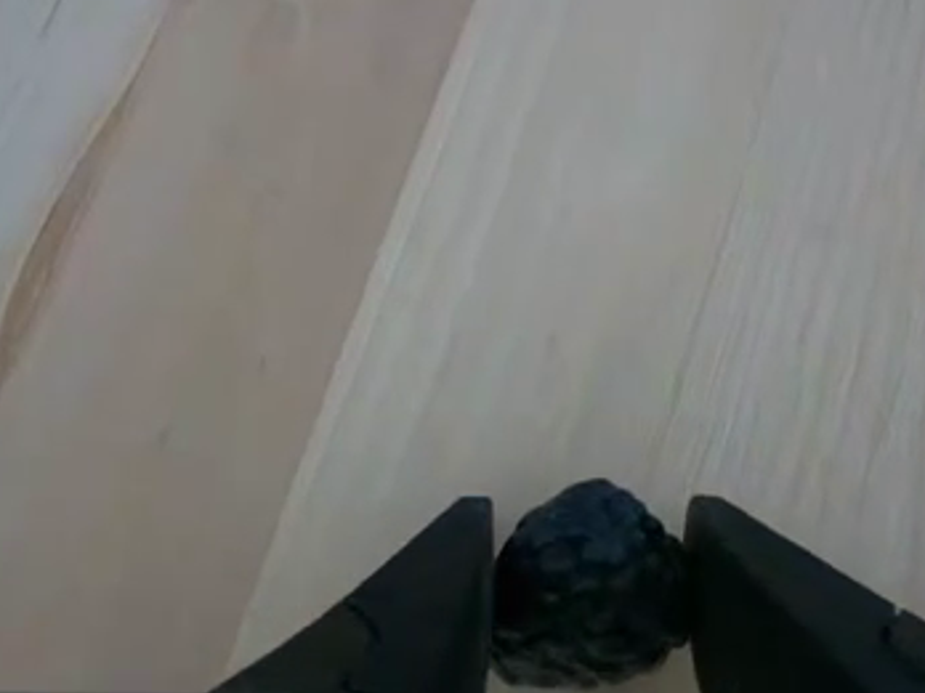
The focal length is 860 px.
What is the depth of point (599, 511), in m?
0.103
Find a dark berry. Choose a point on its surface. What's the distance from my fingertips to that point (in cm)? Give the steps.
Where the fingertips would meet: pixel (579, 541), depth ≈ 11.0 cm
Dark berry: pixel (588, 582), depth ≈ 9.8 cm
Ahead = object depth - fingertip depth = 9.8 - 11.0 = -1.2 cm
Right of the fingertips ≈ 0.0 cm
Down from the fingertips ≈ 0.3 cm
Total distance = sqrt(ahead^2 + right^2 + down^2) = sqrt((-1.2)^2 + 0.0^2 + 0.3^2) = 1.2 cm
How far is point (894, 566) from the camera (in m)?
0.114
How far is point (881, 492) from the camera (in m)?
0.116
